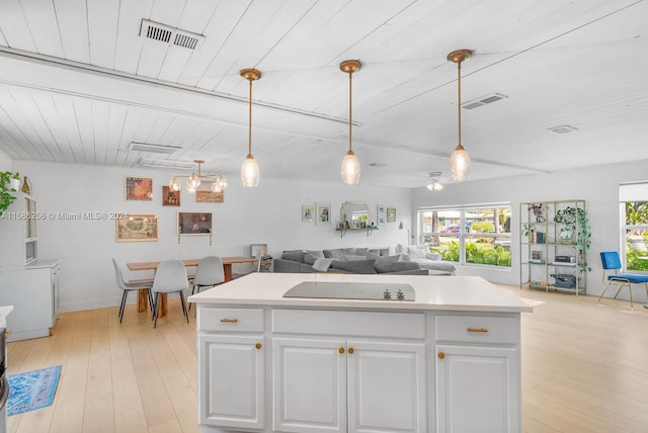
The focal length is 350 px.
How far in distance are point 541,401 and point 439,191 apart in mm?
6906

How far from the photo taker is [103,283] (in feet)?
18.7

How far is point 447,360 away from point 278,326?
954mm

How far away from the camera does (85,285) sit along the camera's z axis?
557cm

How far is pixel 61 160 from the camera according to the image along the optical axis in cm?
522

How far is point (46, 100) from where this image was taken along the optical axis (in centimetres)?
277

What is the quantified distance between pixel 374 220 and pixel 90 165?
6.10 m

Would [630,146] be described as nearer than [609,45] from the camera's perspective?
No

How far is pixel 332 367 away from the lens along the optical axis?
2.02 meters

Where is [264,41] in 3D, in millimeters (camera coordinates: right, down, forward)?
(-332, -980, 1983)

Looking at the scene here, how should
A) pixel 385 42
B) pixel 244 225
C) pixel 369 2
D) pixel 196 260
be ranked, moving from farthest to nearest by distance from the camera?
pixel 244 225, pixel 196 260, pixel 385 42, pixel 369 2

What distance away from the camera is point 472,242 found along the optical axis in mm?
8562

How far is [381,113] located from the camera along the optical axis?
3.18 metres

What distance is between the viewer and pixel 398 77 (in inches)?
95.7

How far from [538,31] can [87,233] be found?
6.26 metres

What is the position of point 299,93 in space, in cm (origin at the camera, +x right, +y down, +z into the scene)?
(-19, -94, 271)

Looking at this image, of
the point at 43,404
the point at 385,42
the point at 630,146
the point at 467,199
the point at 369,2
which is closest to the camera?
the point at 369,2

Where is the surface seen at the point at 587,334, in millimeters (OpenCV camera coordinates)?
(3095, 1384, 4148)

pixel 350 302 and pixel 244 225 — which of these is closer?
pixel 350 302

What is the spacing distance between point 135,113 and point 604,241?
7.41 metres

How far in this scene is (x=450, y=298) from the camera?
80.0 inches

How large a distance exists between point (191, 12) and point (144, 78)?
0.90m

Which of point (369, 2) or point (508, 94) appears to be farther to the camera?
point (508, 94)
